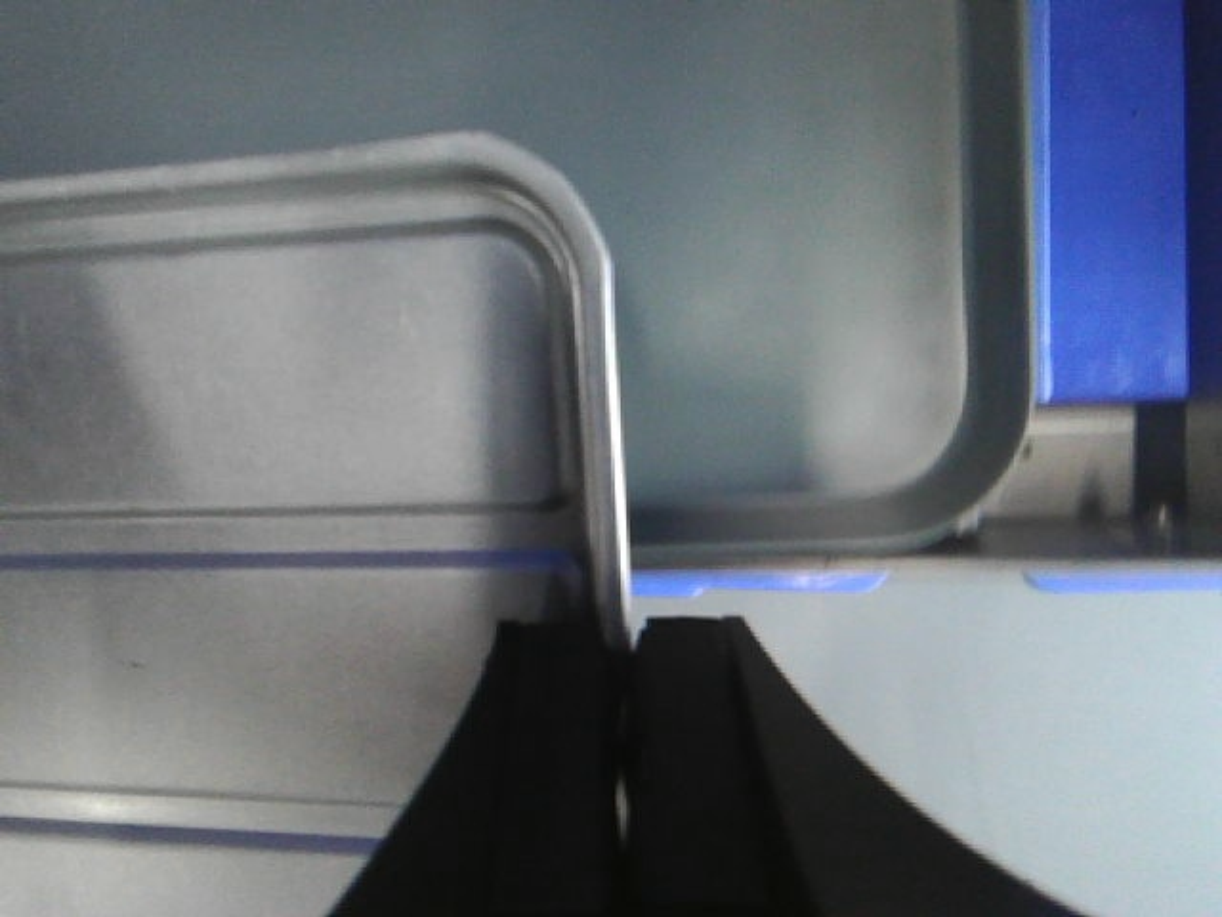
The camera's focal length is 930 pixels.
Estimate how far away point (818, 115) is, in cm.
23.0
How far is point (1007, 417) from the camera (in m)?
0.220
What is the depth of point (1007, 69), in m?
0.218
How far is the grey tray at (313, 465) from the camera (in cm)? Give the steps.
Physical size ≈ 9.7 cm
Edges: (313, 155), (313, 835)
Size in the image = 835 − 155 = 680 px
Distance = focal length × physical size ÷ size in the image = 930 × 9.7 ÷ 680 = 13.3 cm
